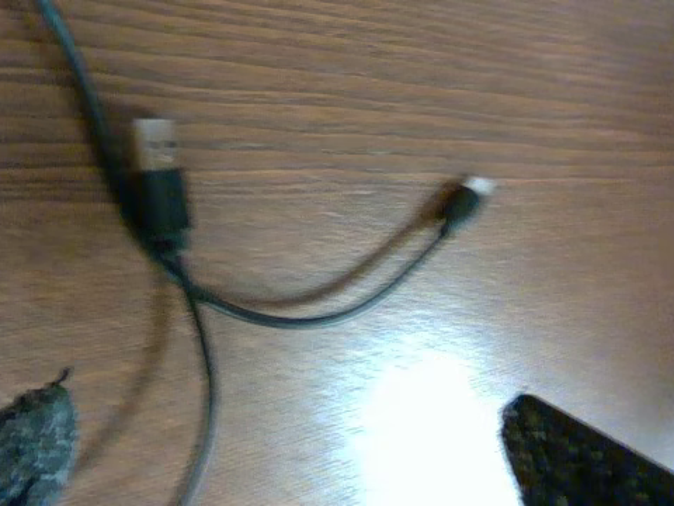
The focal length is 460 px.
Question: Is the small plug at (472, 191) on the left or right of the gripper as seen in the photo?
A: left
B: right
Answer: B

Question: Going by the picture from the wrist, should the gripper shift up or shift down to point at the small plug at (472, 191)?
A: up
B: down
Answer: A

Question: How deep is the small plug at (472, 191) relative to the fingertips, in the gripper's pointing direction?
A: 8.8 cm
B: 5.1 cm
Answer: A

